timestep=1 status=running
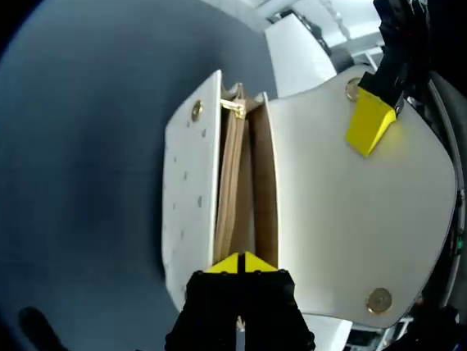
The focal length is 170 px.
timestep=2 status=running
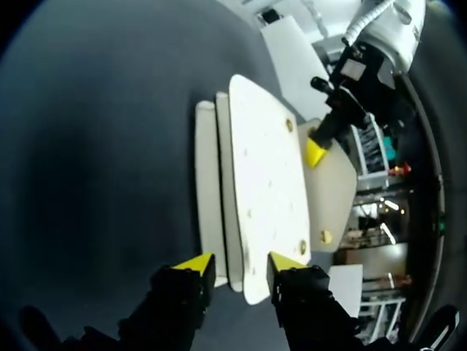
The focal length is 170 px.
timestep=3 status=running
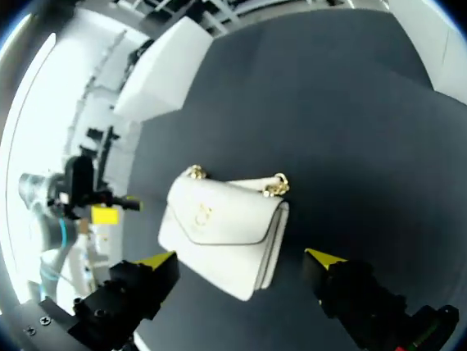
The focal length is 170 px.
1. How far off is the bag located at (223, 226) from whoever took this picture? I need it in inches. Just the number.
8.2
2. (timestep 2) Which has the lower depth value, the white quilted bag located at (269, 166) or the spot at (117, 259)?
spot at (117, 259)
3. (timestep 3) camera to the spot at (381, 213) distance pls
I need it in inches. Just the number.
5.8
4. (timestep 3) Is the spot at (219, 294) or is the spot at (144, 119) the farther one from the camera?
spot at (144, 119)
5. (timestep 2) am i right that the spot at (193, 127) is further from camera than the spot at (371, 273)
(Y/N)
N.
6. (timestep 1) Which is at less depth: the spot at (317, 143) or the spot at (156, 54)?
spot at (317, 143)
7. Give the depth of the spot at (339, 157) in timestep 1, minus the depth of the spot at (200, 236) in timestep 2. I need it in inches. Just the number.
-1.5
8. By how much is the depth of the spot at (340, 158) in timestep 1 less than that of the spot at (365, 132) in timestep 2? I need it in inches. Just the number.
73.6
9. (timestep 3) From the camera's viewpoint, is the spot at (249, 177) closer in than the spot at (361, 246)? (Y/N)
N.
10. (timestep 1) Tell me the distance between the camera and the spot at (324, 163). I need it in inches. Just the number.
4.7
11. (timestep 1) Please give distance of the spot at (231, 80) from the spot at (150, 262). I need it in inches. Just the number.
13.7
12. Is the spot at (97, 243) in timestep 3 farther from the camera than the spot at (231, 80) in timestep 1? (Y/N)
Y.
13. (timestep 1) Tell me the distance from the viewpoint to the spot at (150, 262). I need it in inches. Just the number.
6.9
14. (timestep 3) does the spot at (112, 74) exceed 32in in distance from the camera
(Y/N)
Y.
